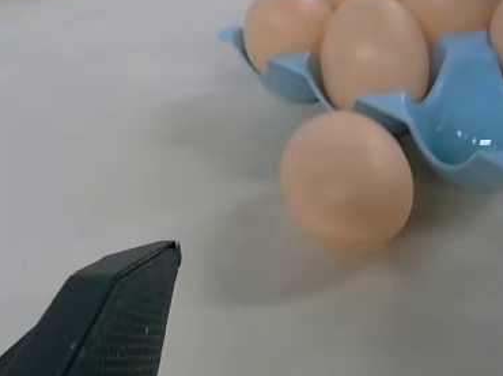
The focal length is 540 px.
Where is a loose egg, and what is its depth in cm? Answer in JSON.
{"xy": [347, 177], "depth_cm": 15.5}
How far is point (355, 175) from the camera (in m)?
0.155
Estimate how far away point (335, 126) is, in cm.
16.5
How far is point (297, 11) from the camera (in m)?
0.205
